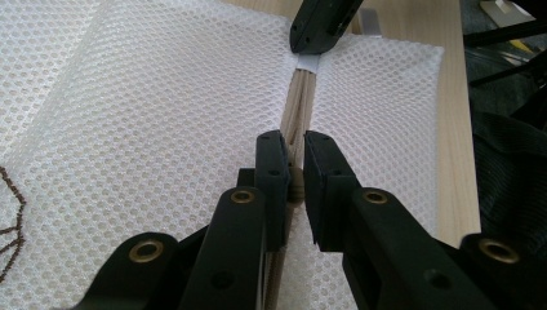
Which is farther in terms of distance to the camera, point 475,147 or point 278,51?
point 475,147

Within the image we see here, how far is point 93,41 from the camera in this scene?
0.142m

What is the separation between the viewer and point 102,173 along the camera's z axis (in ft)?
0.401

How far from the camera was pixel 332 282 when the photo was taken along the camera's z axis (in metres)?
0.123

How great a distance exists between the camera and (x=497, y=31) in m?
1.019

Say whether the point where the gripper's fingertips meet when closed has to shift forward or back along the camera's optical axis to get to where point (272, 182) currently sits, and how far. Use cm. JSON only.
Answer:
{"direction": "back", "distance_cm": 3.7}

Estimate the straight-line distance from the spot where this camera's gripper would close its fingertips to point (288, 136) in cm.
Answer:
3.4

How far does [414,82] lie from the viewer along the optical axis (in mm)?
169

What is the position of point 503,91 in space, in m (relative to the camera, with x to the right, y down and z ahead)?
(0.862, -0.240, 1.040)

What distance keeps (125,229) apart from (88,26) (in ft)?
0.354

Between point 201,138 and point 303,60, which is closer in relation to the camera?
point 201,138

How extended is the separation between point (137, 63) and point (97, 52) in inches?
0.79

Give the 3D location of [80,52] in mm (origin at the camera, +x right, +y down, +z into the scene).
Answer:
(-97, -51, 139)

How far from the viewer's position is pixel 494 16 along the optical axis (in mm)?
1133

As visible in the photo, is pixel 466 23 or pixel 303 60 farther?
pixel 466 23

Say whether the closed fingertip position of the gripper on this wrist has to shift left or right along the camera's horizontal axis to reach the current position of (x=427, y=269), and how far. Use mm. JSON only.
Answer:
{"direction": "right", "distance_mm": 18}

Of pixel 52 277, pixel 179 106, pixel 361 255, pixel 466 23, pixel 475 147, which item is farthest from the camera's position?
pixel 466 23

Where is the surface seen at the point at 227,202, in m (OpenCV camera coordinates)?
(-0.011, 0.011, 0.068)

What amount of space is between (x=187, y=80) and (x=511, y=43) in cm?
147.5

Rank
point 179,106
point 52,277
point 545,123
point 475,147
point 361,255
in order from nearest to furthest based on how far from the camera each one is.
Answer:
point 361,255 < point 52,277 < point 179,106 < point 475,147 < point 545,123

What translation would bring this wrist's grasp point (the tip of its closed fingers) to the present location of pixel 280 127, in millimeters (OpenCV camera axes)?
(-6, -16, 34)

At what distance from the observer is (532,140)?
0.186 m

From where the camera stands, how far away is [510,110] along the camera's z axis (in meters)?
1.014

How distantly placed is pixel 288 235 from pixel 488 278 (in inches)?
3.20

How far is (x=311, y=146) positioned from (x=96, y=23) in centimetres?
13.6

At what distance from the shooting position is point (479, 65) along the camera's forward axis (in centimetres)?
107.0

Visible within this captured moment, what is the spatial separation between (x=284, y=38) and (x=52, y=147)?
13.2 centimetres
